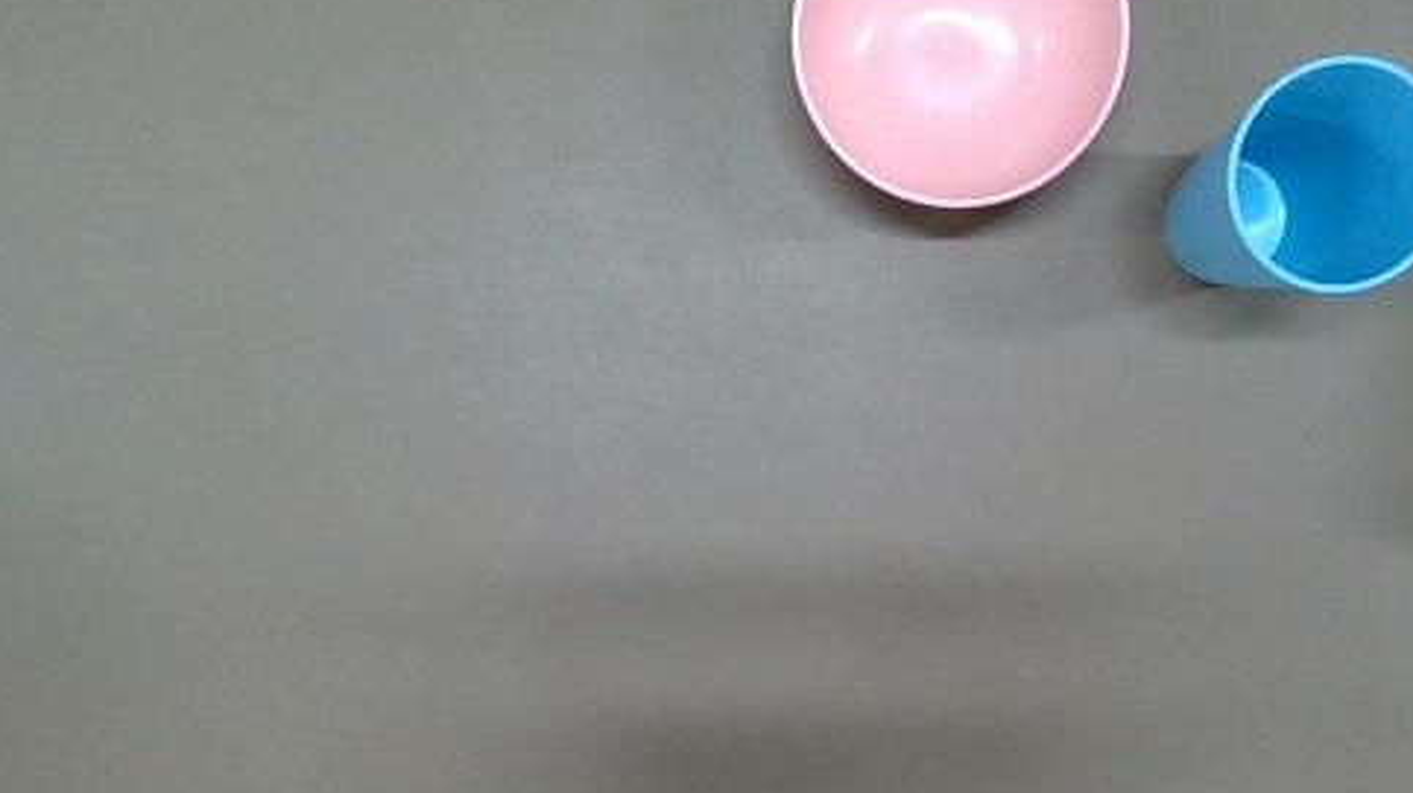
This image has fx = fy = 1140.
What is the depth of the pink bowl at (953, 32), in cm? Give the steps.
True size ≈ 13.4 cm
Edge pixels: (794, 32), (1127, 32)
Size in pixels = 1127 − 794 = 333 px
Distance = focal length × true size ÷ size in pixels = 1140 × 13.4 ÷ 333 = 45.9 cm
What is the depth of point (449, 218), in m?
0.516
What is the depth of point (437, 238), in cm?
51.7
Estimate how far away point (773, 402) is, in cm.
52.4
